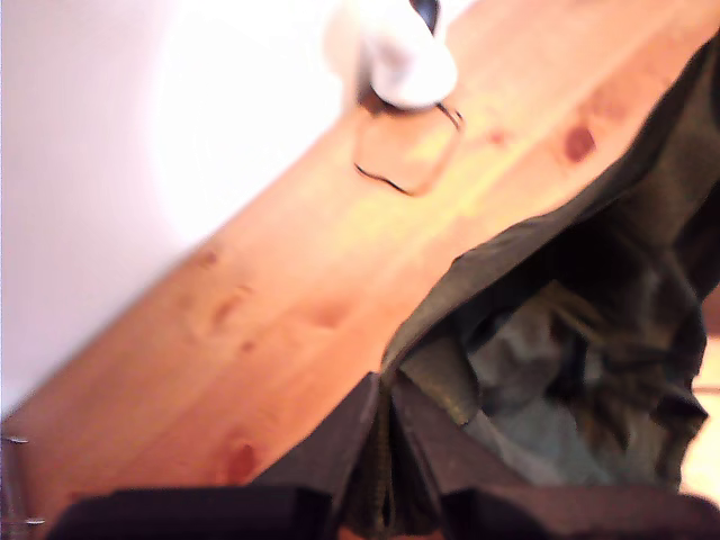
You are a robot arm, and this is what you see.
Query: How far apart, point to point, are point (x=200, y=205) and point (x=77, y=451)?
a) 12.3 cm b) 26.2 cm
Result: b)
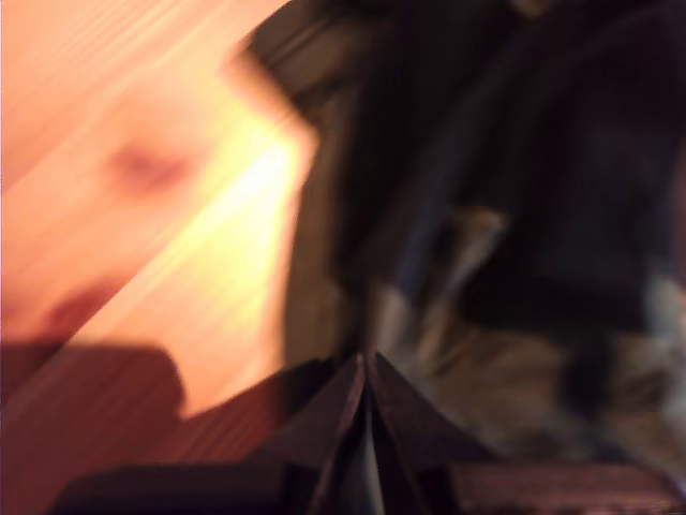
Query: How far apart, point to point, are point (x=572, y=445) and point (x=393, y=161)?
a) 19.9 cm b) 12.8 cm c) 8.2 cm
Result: b)
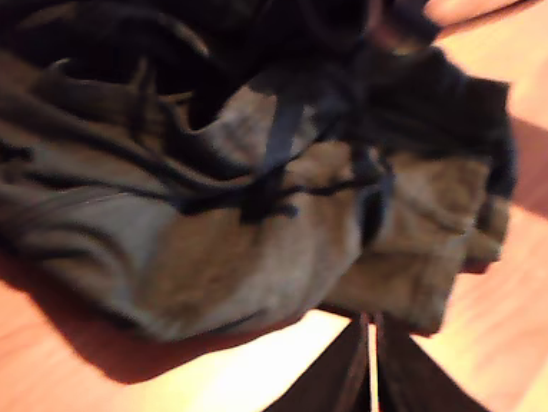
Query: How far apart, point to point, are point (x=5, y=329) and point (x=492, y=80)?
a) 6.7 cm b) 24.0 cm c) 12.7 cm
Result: b)
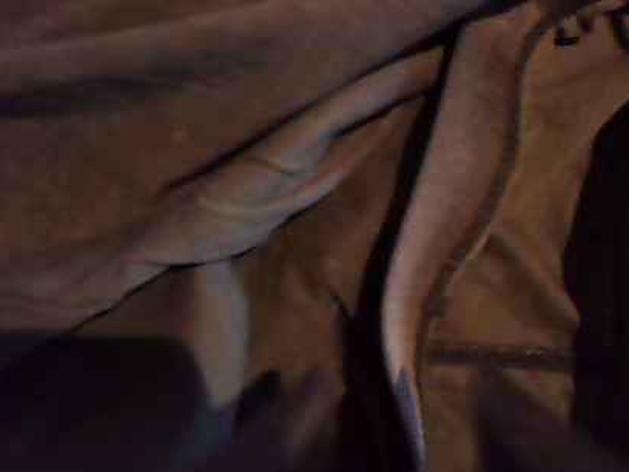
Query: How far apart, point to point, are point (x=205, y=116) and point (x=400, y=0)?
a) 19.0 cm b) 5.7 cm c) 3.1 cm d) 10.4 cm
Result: b)
